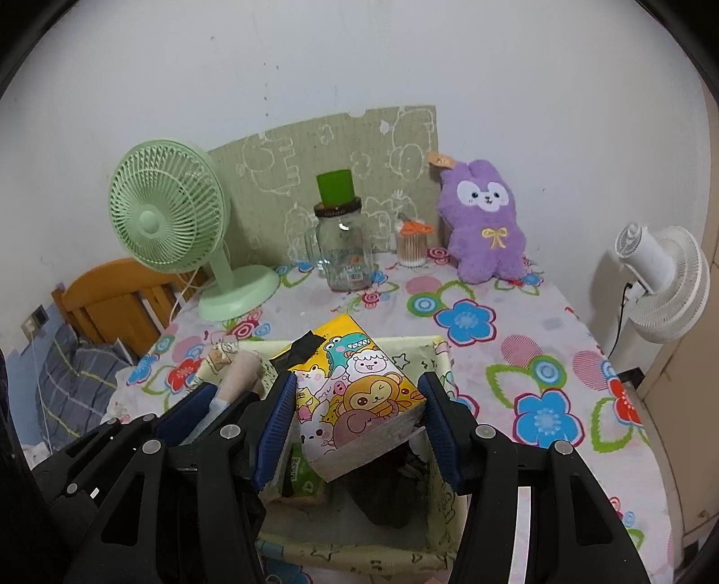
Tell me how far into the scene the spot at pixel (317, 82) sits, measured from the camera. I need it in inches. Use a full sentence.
The spot at pixel (317, 82) has a depth from the camera of 14.3 in.
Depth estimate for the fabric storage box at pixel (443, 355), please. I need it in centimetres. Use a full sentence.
In this image, the depth of the fabric storage box at pixel (443, 355) is roughly 17.7 cm.
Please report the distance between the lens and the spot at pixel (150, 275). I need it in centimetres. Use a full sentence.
The spot at pixel (150, 275) appears at a camera distance of 57.2 cm.
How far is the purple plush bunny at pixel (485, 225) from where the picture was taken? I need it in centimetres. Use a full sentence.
The distance between the lens and the purple plush bunny at pixel (485, 225) is 37.6 cm.
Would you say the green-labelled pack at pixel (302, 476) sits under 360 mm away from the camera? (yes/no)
Yes
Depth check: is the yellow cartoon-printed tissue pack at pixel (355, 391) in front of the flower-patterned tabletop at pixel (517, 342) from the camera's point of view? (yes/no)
Yes
